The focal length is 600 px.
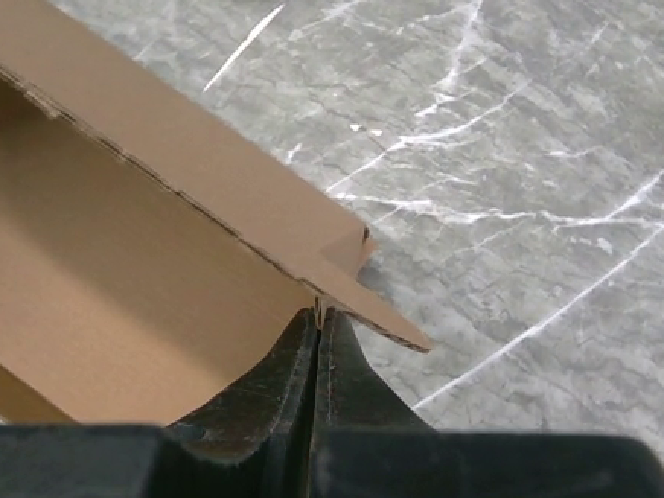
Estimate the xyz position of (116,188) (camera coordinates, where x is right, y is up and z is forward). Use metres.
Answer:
(-0.097, 0.027, 0.270)

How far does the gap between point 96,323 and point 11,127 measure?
9.9 cm

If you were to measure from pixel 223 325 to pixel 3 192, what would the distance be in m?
0.114

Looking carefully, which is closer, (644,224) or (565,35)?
(644,224)

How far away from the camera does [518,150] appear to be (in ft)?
0.960

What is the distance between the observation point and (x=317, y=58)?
297 mm

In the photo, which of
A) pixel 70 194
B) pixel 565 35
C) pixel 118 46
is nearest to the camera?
pixel 70 194

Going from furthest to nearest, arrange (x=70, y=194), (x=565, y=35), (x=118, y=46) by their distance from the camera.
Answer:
1. (x=565, y=35)
2. (x=118, y=46)
3. (x=70, y=194)

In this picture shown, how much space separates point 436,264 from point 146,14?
7.35 inches

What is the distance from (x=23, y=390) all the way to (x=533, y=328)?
0.221m

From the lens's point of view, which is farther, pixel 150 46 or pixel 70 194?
pixel 150 46

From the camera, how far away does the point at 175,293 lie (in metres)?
0.262

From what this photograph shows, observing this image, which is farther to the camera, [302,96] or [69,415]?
[302,96]

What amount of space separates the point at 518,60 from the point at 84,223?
226mm

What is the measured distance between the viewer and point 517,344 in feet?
0.880

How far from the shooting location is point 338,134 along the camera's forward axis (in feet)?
0.942

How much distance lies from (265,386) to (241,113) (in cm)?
21.3

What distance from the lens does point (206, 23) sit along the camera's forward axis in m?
0.297

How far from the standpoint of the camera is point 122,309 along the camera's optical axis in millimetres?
259

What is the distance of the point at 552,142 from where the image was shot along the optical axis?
29.5 cm

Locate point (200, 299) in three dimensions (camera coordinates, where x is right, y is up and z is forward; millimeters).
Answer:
(-57, -22, 262)

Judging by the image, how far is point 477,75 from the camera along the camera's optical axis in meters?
0.301

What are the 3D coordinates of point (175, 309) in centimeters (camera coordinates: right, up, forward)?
(-6.8, -2.6, 26.0)
